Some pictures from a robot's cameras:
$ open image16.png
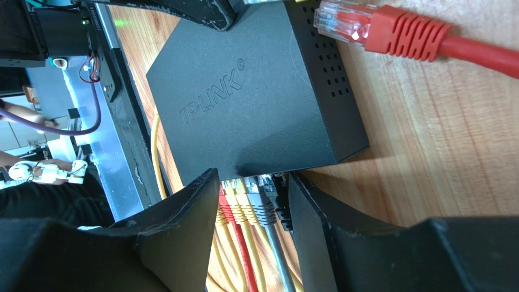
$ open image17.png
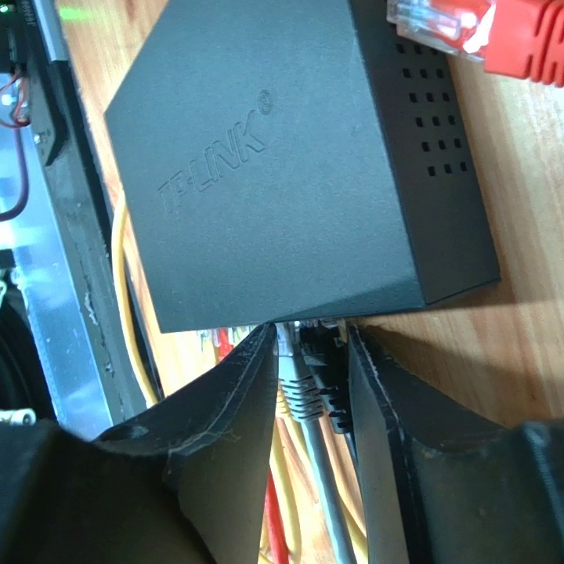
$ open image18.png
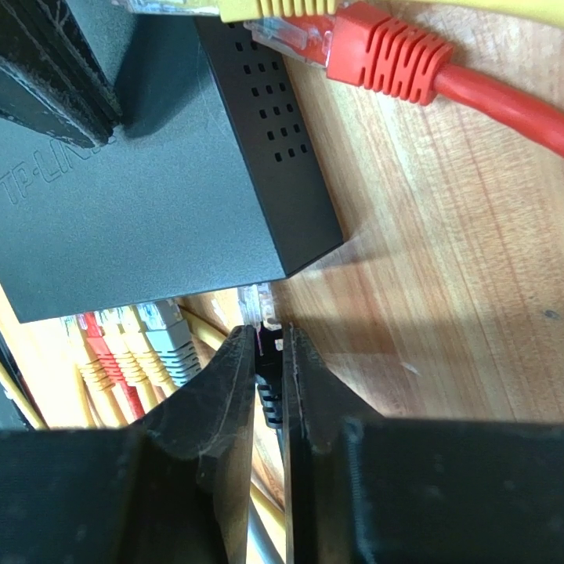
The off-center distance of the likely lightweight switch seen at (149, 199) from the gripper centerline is 3.0 cm left.
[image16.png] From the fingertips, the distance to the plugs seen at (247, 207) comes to 2.0 cm.
